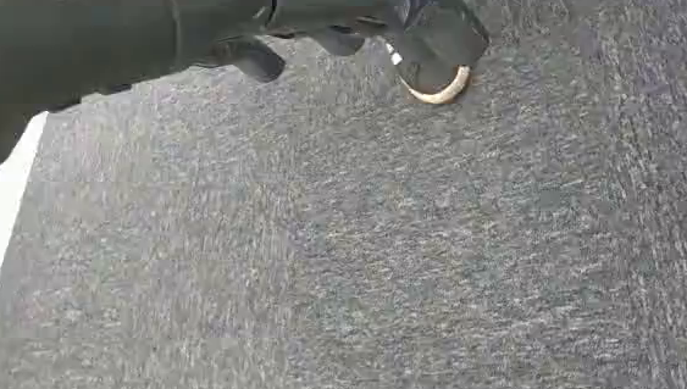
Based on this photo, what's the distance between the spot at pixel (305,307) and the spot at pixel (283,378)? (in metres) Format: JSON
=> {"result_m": 0.113}
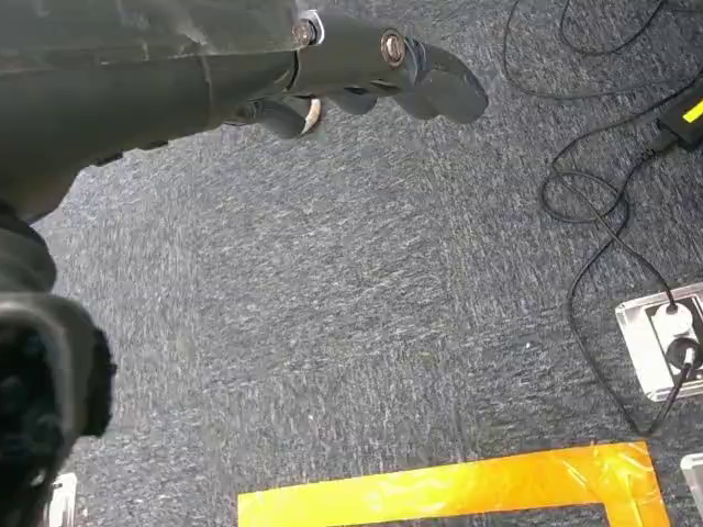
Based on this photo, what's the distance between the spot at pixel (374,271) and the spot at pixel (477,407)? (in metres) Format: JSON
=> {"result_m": 0.253}
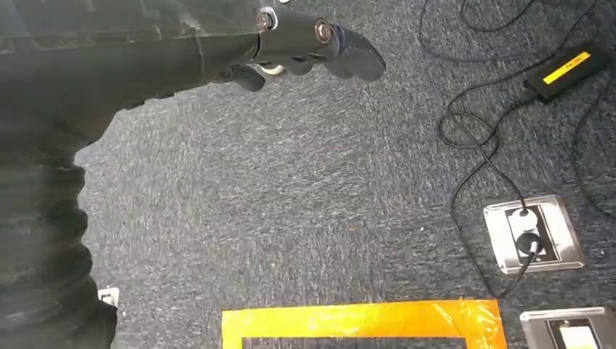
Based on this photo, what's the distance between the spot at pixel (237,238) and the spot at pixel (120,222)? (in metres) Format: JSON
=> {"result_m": 0.542}
